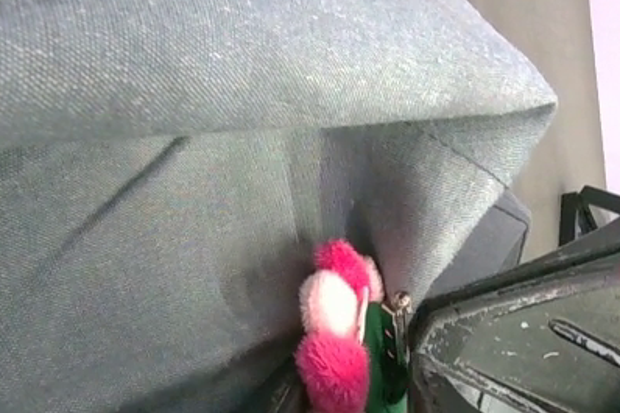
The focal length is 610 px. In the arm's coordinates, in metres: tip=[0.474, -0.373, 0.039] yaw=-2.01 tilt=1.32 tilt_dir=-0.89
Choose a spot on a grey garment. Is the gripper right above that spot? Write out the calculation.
Grey garment: pixel (80, 226)
Where the gripper would land: (356, 367)
Gap right in the image ≈ -0.070 m
Gap up in the image ≈ 0.020 m
Image right, in the arm's axes = (cos(yaw), sin(yaw)) = (cos(-2.01), sin(-2.01)) = (-0.425, -0.905)
Image up, in the arm's axes = (-sin(yaw), cos(yaw)) = (0.905, -0.425)
Move = gap right × image right + gap up × image up = -0.070 × (-0.425, -0.905) + 0.020 × (0.905, -0.425) = (0.048, 0.055) m
Goal = tip + move = (0.474, -0.373) + (0.048, 0.055) = (0.522, -0.318) m
Distance to move = √(0.048² + 0.055²) = 0.073 m
Lined up (within 0.02 m)? 0.073 ≥ 0.02, so no
